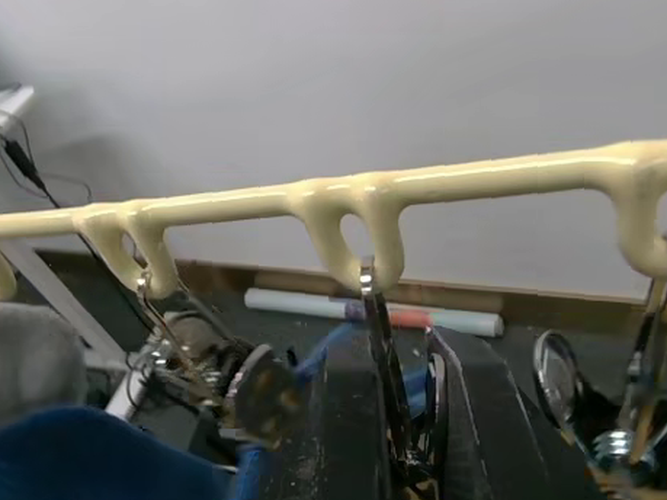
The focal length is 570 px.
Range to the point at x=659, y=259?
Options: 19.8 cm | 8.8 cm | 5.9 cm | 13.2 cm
8.8 cm
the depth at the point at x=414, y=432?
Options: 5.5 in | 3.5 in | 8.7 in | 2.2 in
3.5 in
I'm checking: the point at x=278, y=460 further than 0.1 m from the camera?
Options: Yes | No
No
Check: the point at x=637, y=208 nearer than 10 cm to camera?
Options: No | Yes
Yes
